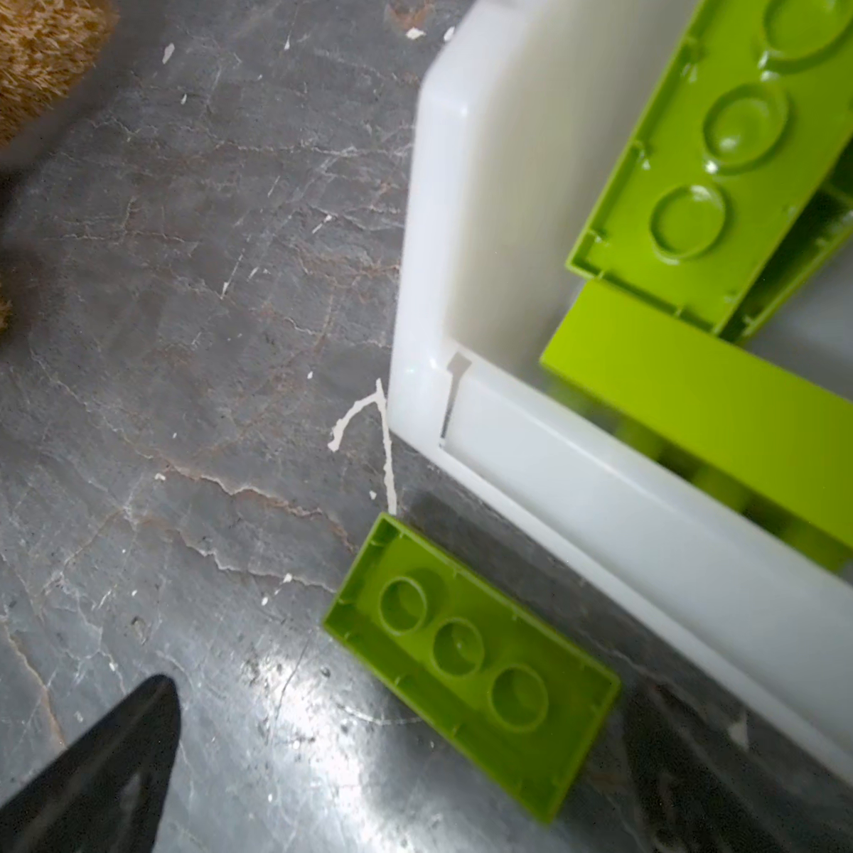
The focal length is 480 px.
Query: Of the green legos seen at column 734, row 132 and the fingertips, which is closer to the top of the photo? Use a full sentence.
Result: The green legos seen at column 734, row 132 is nearer the top of the photo than the fingertips.
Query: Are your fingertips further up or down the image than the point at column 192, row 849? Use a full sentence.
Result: The fingertips are further up in the image.
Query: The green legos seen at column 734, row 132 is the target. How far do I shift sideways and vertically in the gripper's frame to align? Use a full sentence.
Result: The alignment correction needed for the green legos seen at column 734, row 132 in the gripper's frame is 6.0 cm to the right and 9.3 cm up.
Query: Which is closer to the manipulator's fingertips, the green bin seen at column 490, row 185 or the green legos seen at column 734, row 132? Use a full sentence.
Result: Looking at the green bin seen at column 490, row 185 and the green legos seen at column 734, row 132, the one closer to the robot's fingers is the green bin.
